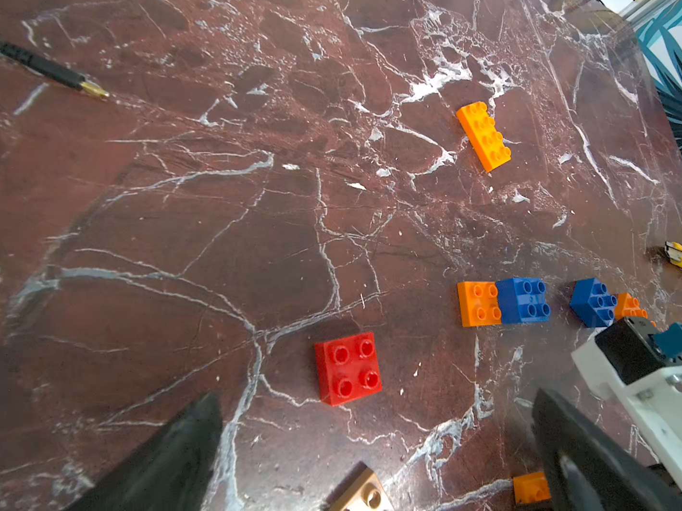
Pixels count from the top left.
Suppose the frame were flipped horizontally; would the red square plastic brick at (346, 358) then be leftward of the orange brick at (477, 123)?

No

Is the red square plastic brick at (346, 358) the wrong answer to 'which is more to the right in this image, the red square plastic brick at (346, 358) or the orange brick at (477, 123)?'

Yes

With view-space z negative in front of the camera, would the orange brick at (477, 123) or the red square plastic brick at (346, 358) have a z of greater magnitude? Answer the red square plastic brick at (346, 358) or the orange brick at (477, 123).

The orange brick

